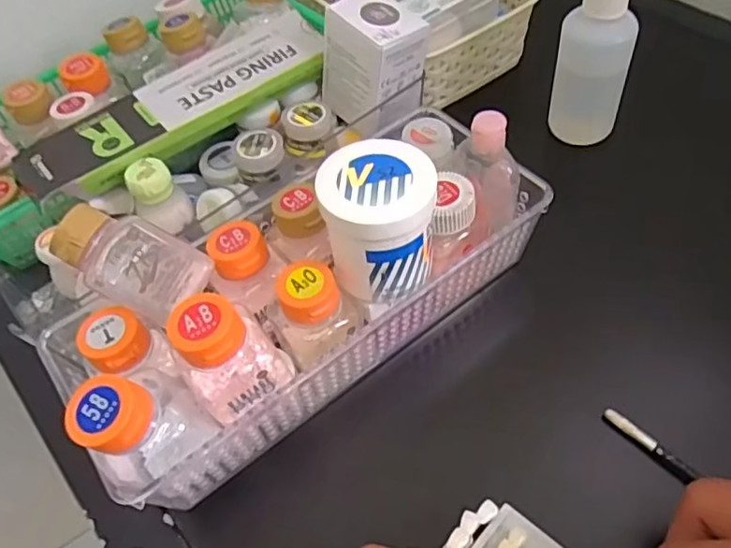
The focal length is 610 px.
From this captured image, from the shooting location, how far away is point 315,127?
1.313 feet

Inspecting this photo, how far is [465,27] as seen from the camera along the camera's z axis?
447 mm

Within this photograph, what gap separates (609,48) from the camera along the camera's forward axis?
38.0 cm

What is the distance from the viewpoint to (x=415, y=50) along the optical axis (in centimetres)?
38.6

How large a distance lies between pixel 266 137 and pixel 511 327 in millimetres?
268

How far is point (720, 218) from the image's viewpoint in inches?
18.86

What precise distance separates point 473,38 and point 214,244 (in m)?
0.256

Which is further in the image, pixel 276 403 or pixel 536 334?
pixel 536 334

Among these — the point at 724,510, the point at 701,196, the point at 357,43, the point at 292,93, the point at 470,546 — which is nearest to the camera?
the point at 724,510

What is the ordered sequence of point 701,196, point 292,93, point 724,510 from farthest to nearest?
1. point 701,196
2. point 292,93
3. point 724,510

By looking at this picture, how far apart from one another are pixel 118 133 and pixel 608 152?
385mm

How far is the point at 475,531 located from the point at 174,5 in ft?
1.400

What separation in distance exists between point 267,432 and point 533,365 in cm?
28.7

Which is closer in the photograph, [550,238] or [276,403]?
[276,403]

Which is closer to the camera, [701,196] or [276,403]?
[276,403]

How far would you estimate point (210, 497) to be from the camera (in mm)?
324

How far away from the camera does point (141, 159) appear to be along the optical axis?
1.204 ft

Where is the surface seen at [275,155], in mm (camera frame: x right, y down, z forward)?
(-57, -75, 388)

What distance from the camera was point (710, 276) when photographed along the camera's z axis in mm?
478

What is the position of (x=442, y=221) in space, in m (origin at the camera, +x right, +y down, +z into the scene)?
(0.041, -0.028, 0.322)

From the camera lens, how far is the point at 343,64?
396 mm

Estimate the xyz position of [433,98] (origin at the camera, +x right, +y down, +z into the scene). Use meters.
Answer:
(0.053, -0.135, 0.465)

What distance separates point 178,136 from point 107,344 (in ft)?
0.479
